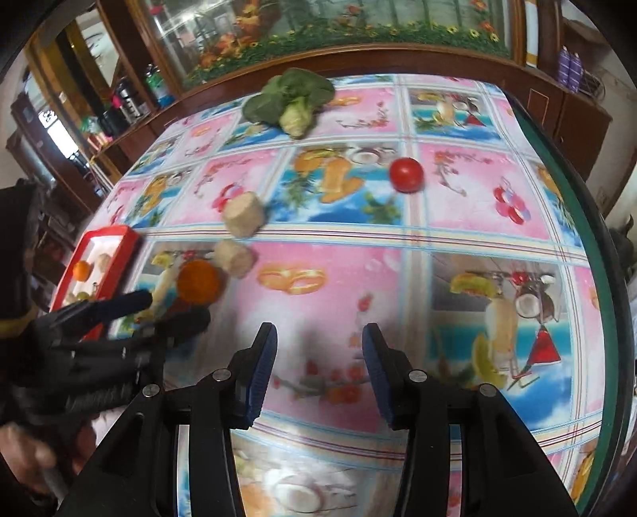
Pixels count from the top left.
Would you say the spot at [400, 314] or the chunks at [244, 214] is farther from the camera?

The chunks at [244, 214].

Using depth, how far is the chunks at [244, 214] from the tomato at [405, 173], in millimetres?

134 mm.

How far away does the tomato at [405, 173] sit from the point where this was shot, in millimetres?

179 mm.

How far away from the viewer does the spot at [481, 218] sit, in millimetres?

165 mm.

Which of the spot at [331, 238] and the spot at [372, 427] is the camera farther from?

The spot at [331, 238].

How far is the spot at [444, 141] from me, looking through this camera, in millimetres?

225 mm.

